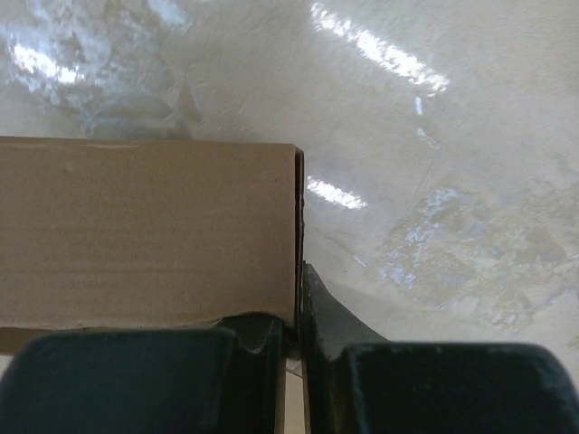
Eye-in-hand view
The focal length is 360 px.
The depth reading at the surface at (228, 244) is 9.6 centimeters.
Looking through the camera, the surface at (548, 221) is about 22.1 centimeters away.
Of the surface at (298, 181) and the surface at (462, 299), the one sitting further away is the surface at (462, 299).
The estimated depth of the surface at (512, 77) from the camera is 17.8 centimeters.
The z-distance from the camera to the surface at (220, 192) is 10.2 centimeters.
